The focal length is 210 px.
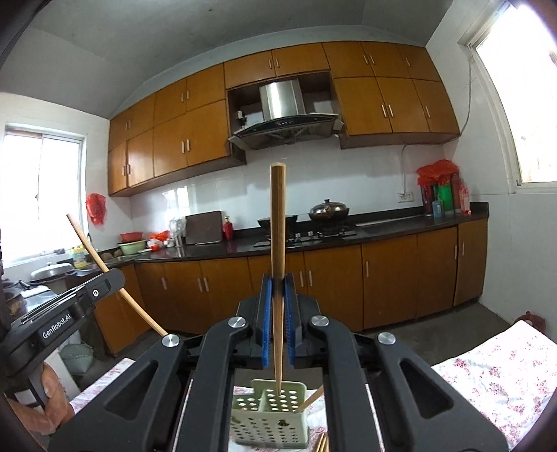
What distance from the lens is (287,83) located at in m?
1.47

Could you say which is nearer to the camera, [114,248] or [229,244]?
[229,244]

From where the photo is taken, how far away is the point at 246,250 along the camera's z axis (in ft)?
4.59

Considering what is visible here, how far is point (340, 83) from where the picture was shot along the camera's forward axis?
1358mm

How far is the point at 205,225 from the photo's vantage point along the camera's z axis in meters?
1.96

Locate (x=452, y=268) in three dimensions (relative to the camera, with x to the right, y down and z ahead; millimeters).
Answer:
(1251, 307, 1152)

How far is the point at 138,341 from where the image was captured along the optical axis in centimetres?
142.4

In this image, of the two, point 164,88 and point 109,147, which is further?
point 109,147

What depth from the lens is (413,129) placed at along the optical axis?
1297 millimetres

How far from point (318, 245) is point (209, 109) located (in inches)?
55.02

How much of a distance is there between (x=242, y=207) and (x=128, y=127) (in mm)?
1574

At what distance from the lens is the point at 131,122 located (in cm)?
170.6

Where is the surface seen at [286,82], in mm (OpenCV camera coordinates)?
(69, -1171, 1474)

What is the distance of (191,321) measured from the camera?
1533 mm

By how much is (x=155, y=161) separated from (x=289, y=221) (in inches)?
52.28

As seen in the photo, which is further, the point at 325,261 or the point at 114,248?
the point at 114,248

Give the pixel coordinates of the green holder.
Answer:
[269,422]

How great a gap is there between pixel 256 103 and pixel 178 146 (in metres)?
0.84
